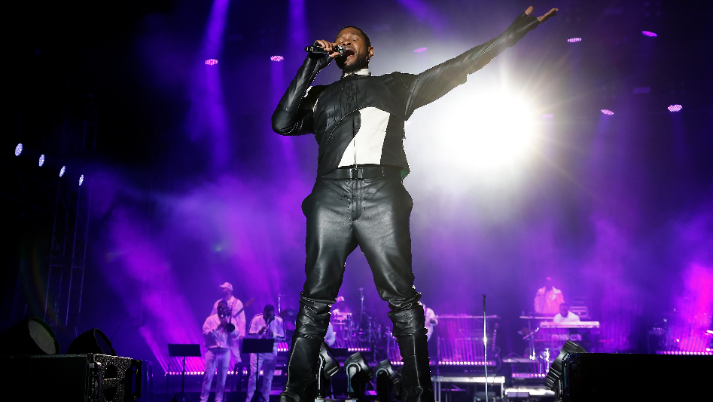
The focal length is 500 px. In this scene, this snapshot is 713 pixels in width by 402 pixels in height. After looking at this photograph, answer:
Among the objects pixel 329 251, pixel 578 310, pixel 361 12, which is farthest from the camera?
pixel 578 310

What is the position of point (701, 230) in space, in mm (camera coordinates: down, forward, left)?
(779, 13180, -9147)

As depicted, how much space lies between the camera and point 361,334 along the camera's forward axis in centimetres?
1135

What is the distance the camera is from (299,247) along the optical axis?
49.9 feet

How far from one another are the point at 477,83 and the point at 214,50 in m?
6.33

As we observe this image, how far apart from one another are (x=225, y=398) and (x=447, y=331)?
5811mm

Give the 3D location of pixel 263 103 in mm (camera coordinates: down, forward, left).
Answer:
(-2622, 13414, 2500)

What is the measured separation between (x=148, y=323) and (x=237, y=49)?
6.76 metres

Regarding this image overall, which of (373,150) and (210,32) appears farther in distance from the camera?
(210,32)

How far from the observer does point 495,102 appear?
12.3m

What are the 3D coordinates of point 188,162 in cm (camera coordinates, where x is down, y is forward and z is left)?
(-104, 1346, 455)

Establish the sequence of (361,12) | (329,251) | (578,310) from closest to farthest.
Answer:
(329,251), (361,12), (578,310)

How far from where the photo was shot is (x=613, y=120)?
13211 millimetres

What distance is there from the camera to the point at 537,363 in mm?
10781

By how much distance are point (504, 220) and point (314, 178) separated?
5.82m

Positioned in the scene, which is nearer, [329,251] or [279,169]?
[329,251]

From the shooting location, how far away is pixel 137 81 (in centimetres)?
1145

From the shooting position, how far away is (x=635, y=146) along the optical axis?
1334 cm

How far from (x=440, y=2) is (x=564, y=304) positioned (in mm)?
7332

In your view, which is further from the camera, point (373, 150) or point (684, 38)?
point (684, 38)

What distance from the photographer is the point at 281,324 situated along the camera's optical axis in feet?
34.2

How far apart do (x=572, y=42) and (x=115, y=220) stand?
11.1 metres

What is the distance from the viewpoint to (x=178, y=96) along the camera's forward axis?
40.6 feet
